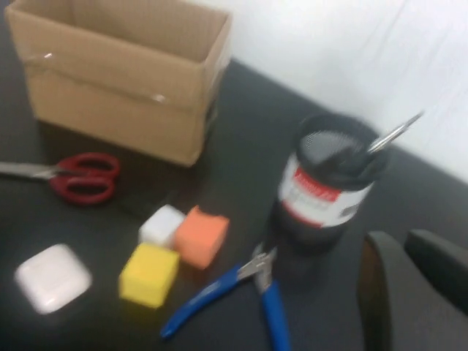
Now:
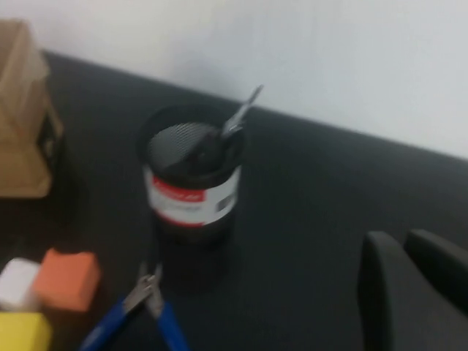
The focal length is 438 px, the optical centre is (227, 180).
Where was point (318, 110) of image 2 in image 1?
[443, 157]
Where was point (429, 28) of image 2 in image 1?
out of view
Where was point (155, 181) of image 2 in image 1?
[297, 174]
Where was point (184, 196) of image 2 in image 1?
[320, 192]
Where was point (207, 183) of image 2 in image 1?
[346, 185]
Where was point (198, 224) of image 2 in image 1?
[318, 223]
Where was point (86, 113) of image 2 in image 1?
[232, 108]
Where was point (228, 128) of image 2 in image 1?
[376, 144]
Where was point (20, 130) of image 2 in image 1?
[200, 104]
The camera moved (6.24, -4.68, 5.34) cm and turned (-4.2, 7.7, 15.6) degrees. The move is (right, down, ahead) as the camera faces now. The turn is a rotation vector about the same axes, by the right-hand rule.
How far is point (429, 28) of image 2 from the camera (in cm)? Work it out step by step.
Match in image 1: out of view, so can't triangulate
Depth by eye ≈ 41.6 cm
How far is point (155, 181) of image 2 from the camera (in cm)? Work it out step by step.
Match in image 1: (297, 174)
Lens distortion: small
Without the rotation = (297, 174) rotated by (4.2, -7.7, -15.6) degrees = (230, 132)
Parallax in x = 230 − 155 = 75 px
Pixels from centre = 230 − 227 = 3 px
Depth = (focal length × move right − pixels from centre × move ahead) ÷ parallax = (438 × 6.24 − 3 × 5.34) ÷ 75 = (2733.12 − 16.02) ÷ 75 = 2717.1 ÷ 75 = 36.2 cm
